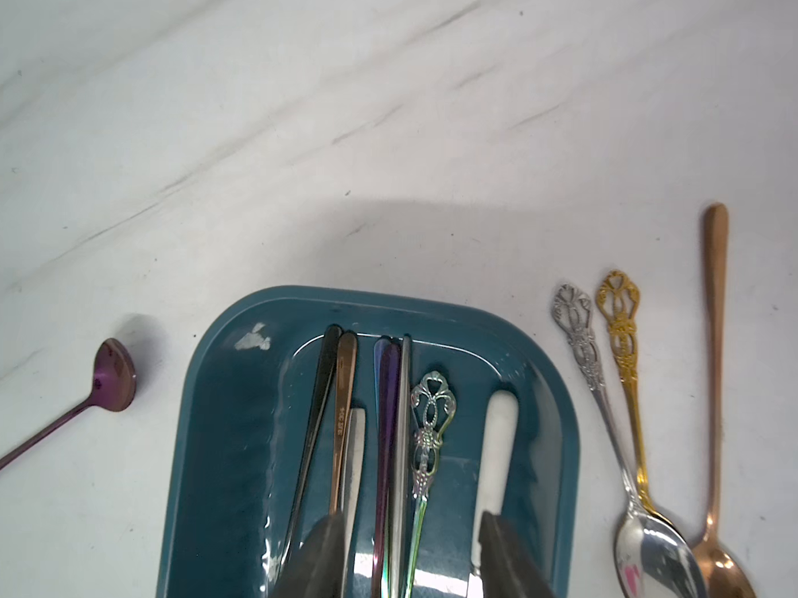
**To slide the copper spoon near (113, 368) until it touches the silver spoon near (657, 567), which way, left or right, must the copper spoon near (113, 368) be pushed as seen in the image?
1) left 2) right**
2) right

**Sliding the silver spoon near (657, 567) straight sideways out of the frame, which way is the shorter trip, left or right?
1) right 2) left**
1) right

